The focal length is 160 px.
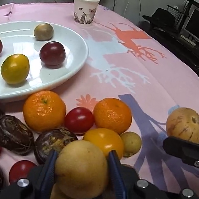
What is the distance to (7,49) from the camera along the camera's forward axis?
248 millimetres

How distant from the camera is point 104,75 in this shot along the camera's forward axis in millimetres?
259

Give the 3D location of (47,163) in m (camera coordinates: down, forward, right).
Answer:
(0.041, 0.090, -0.033)

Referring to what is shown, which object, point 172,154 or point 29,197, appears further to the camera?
point 172,154

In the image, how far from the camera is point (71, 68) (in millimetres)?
227

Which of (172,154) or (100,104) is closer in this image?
(172,154)

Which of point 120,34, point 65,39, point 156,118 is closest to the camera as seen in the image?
point 156,118

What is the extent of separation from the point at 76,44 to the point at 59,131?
18.6cm

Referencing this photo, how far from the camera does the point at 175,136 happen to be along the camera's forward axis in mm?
127

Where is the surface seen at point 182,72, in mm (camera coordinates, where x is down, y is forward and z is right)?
(-68, 342, 205)

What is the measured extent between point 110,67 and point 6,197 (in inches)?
10.10

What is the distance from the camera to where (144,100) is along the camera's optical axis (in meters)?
0.24

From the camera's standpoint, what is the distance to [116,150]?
137 mm

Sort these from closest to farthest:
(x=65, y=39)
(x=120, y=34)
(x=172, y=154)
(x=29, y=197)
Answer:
1. (x=29, y=197)
2. (x=172, y=154)
3. (x=65, y=39)
4. (x=120, y=34)

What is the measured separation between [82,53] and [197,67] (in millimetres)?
973

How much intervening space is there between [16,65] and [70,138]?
113 millimetres

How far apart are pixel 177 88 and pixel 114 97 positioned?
0.15m

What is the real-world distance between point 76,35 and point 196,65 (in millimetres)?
965

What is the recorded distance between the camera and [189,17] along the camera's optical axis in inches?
48.45

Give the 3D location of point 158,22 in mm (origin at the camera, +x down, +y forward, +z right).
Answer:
(-629, 1103, 493)

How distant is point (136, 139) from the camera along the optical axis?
157 mm

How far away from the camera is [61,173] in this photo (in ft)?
0.29

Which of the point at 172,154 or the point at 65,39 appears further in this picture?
the point at 65,39
